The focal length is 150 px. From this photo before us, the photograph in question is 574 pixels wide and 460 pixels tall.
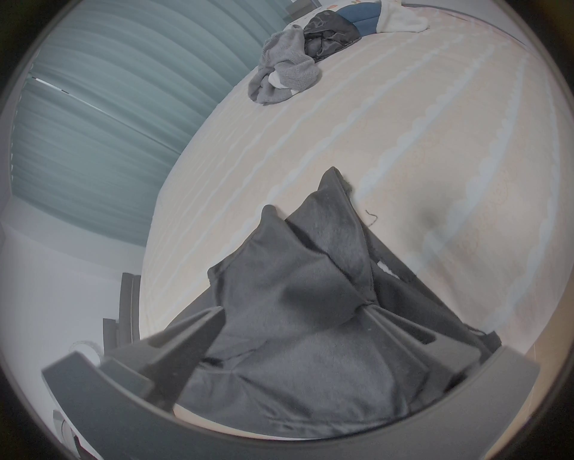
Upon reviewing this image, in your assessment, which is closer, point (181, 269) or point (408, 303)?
point (408, 303)

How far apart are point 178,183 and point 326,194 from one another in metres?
0.73

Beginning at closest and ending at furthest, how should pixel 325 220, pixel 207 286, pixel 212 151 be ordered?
pixel 325 220
pixel 207 286
pixel 212 151

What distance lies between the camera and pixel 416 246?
92 millimetres

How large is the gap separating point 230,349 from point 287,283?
0.392 feet

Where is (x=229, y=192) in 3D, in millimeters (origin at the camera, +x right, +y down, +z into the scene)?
(-101, -67, 262)

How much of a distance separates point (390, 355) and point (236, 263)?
0.17m

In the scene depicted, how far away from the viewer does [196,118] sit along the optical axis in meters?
1.07

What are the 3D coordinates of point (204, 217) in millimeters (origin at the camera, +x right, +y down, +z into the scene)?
(-169, -27, 297)

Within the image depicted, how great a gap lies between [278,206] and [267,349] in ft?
0.49

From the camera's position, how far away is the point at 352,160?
142 mm

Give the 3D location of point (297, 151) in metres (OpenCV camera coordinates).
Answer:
(0.014, -0.103, 0.191)

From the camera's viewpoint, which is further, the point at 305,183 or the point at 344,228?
the point at 305,183

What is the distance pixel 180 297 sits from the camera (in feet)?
0.92

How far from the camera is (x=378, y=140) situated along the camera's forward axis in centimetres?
13.0

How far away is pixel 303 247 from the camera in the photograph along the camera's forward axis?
13.1cm

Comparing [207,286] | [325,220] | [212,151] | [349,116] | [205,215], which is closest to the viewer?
[325,220]

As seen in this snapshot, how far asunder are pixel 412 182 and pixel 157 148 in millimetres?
1805

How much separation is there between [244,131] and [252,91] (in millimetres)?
151

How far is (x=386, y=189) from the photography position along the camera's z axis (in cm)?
11.6

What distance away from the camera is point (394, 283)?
0.288ft

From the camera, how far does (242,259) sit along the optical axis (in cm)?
17.6

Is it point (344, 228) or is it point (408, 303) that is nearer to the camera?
point (408, 303)
